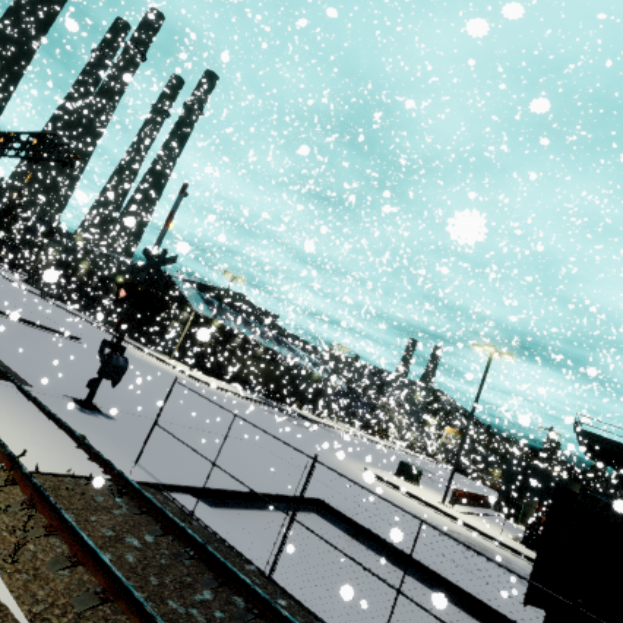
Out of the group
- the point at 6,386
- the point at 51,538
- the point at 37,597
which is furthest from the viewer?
the point at 6,386

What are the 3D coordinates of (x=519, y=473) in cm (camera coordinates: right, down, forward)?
(1796, 1378, 4364)

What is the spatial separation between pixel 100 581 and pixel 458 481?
68047 millimetres

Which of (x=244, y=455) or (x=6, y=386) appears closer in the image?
(x=6, y=386)

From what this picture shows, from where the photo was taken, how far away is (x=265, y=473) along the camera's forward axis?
15.9 meters

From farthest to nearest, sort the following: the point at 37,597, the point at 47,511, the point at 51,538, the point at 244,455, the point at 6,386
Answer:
the point at 244,455, the point at 6,386, the point at 47,511, the point at 51,538, the point at 37,597

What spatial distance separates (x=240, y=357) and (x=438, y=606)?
4752 cm

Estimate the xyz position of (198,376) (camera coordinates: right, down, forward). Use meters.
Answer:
(-10.18, 5.54, 41.64)

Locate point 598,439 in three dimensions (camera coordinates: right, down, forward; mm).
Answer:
(18207, 7935, 32027)

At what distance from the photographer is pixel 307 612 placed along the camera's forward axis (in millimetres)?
7988

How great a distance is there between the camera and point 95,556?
19.7 ft

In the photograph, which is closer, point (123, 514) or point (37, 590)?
point (37, 590)

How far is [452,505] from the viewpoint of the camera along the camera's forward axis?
30.0 metres

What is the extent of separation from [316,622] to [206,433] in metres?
11.0

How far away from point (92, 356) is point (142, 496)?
20149 mm

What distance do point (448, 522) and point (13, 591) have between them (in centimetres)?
2414

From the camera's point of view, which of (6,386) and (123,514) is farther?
(6,386)

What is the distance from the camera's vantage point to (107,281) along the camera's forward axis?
52889mm

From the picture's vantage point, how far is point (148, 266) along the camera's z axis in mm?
14222

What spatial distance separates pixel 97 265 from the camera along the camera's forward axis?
2308 inches

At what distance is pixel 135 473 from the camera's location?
33.1ft

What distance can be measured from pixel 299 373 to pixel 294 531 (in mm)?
34817

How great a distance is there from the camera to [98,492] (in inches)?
332
